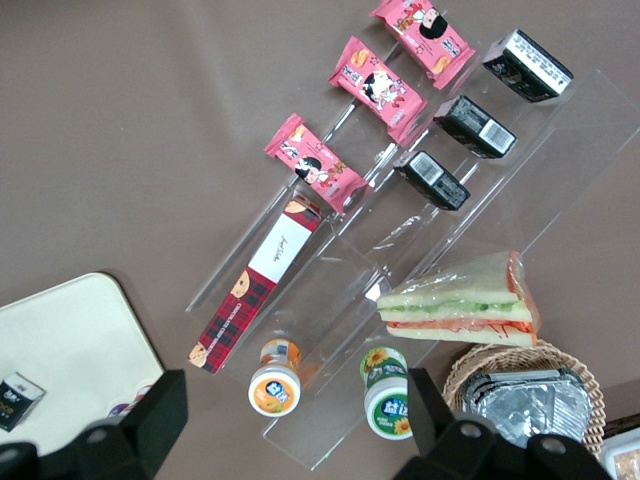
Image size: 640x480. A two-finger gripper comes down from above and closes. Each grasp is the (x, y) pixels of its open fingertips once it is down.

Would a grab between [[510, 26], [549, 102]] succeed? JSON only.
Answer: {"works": true}

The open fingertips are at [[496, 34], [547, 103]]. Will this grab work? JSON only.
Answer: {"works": true}

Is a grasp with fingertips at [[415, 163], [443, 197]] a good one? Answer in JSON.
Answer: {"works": false, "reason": "too_narrow"}

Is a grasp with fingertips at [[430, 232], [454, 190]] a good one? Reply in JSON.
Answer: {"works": false, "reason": "finger_hits_object"}

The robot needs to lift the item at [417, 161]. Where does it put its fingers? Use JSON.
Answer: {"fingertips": [[411, 198], [446, 161]]}

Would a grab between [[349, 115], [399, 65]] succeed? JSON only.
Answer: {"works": true}

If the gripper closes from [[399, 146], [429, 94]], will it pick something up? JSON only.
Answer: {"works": false, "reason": "off_balance"}

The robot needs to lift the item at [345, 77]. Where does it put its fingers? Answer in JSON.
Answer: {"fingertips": [[357, 115], [393, 69]]}

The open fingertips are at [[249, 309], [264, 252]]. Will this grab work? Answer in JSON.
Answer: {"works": false, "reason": "too_narrow"}

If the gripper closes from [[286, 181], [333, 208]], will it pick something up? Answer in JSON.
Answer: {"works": false, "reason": "off_balance"}

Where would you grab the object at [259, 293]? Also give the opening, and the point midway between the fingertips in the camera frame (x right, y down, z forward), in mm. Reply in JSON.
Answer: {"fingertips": [[235, 269], [276, 295]], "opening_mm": 61, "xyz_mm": [-85, 52, 478]}

